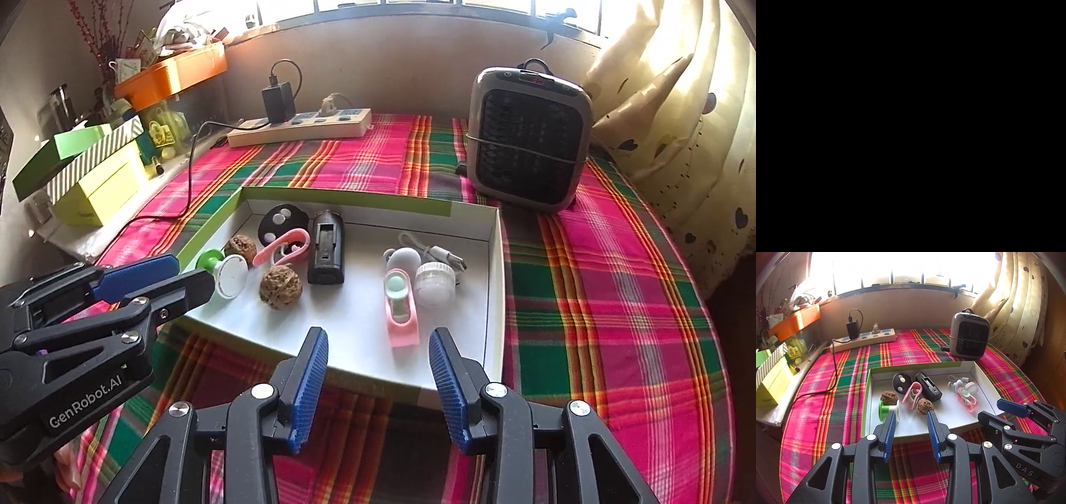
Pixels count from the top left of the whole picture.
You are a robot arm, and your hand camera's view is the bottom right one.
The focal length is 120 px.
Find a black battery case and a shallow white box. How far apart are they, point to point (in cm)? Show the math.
Black battery case: pixel (928, 387), depth ≈ 21.4 cm
Shallow white box: pixel (984, 378), depth ≈ 22.1 cm
Gap in the image plane ≈ 12.7 cm
Depth gap = 22.1 - 21.4 = 0.7 cm
Total distance = √(gap in the image plane² + depth gap²) = √(12.7² + 0.7²) = 12.7 cm
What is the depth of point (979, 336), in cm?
27.0
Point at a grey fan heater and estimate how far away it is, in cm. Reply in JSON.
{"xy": [969, 336], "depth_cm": 27.6}
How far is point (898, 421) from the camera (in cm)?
18.7
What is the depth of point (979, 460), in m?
0.060
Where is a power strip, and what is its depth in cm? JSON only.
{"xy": [864, 340], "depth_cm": 37.7}
